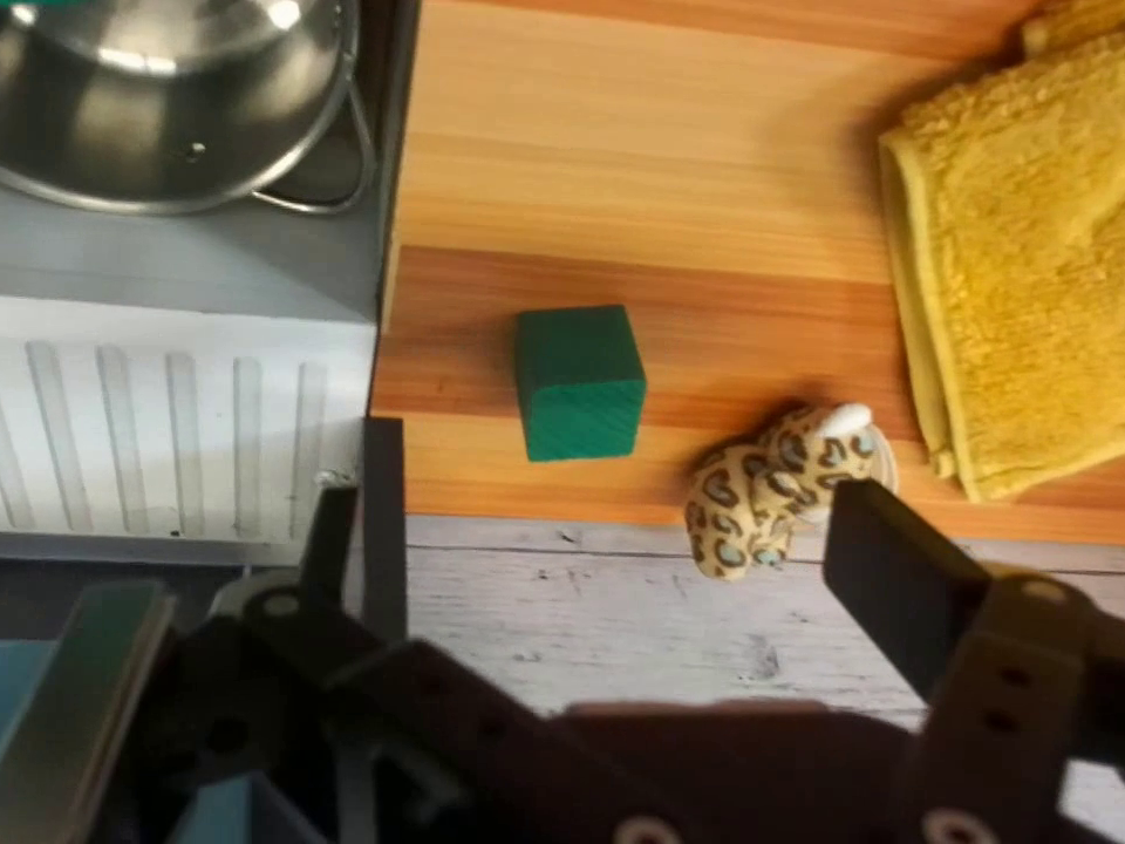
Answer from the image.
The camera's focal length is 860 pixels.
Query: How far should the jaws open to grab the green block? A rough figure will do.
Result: about 3 centimeters
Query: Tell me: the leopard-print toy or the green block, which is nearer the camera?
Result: the green block
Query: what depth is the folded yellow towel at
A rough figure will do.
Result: about 21 centimeters
